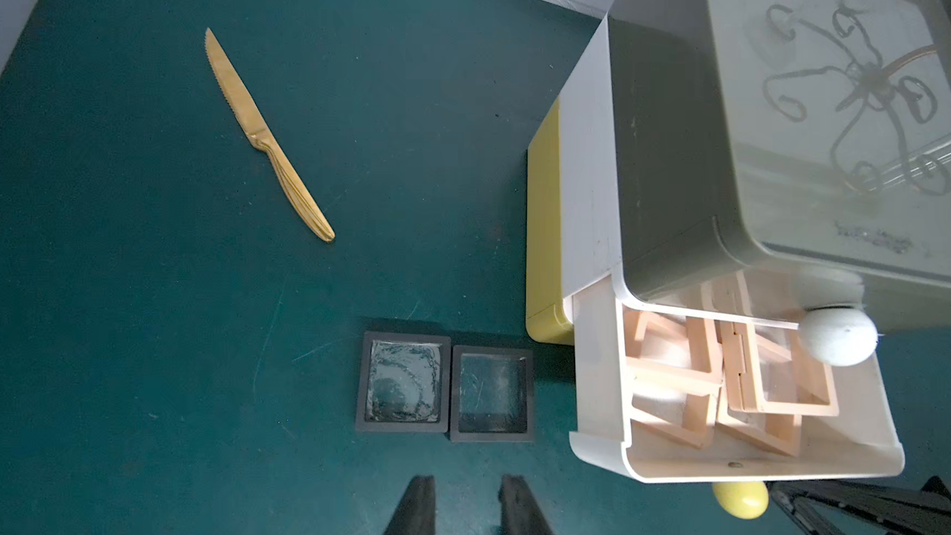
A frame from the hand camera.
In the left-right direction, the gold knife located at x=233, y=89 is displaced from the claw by 209 millimeters to the left.
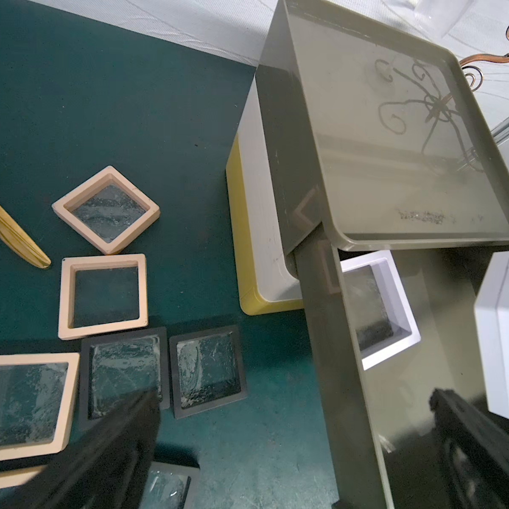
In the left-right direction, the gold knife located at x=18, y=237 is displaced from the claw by 260 millimeters to the left.
